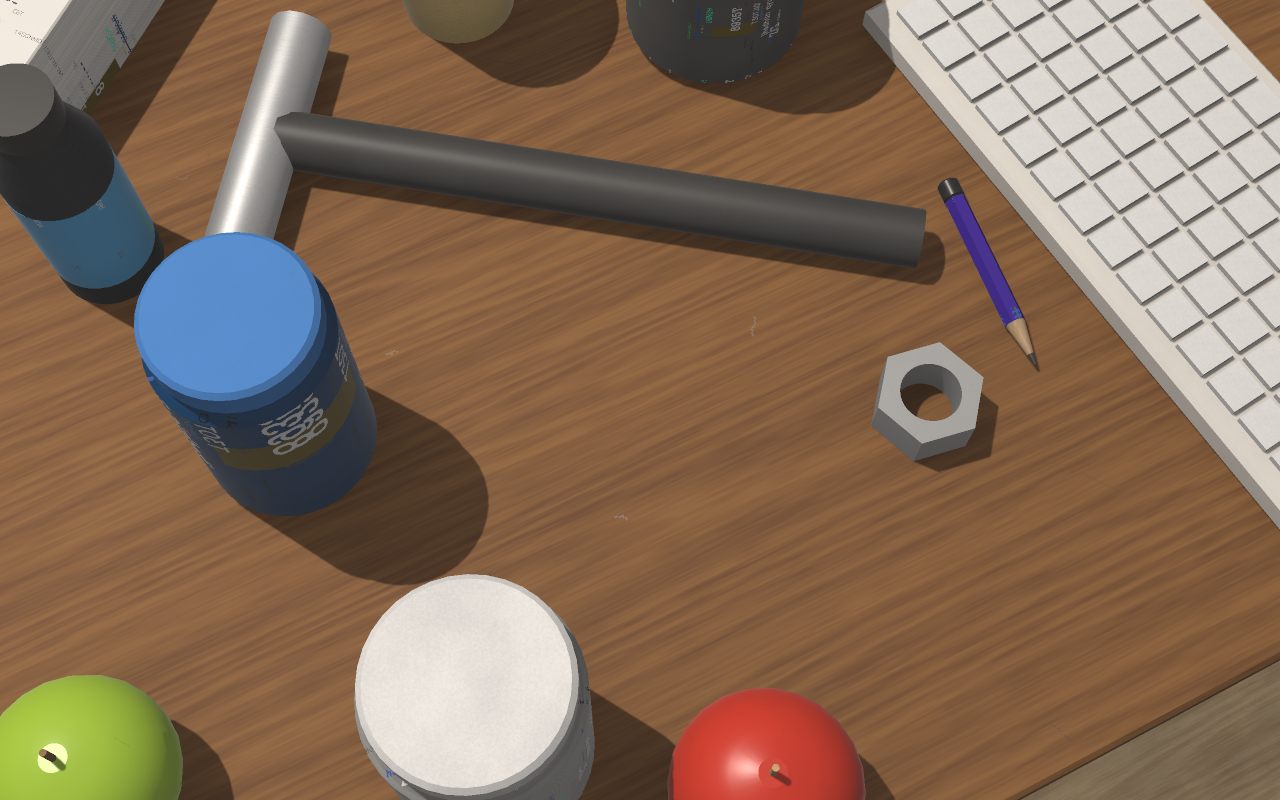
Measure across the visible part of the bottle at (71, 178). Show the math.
Physical size ~ 4.2 cm
Edge pixels: (13, 212), (114, 154)
Size in pixels = sqrt((114 - 13)**2 + (212 - 154)**2) = 116 px
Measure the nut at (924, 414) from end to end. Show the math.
Physical size ~ 4.8 cm
Edge pixels: (916, 459), (939, 342)
Size in pixels = sqrt((939 - 916)**2 + (459 - 342)**2) = 119 px
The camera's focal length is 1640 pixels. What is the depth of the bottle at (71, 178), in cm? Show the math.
Depth = focal length * physical size / size in pixels = 1640 * 4.2 / 116 = 59.4 cm
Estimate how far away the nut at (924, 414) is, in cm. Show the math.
Depth = focal length * physical size / size in pixels = 1640 * 4.8 / 119 = 66.2 cm
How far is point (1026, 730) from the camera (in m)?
0.617
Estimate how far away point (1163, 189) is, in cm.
68.9
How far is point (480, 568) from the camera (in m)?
0.639
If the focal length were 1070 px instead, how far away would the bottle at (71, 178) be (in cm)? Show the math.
Depth = focal length * physical size / size in pixels = 1070 * 4.2 / 116 = 38.7 cm
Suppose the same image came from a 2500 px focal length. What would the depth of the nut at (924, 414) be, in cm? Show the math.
Depth = focal length * physical size / size in pixels = 2500 * 4.8 / 119 = 100.8 cm
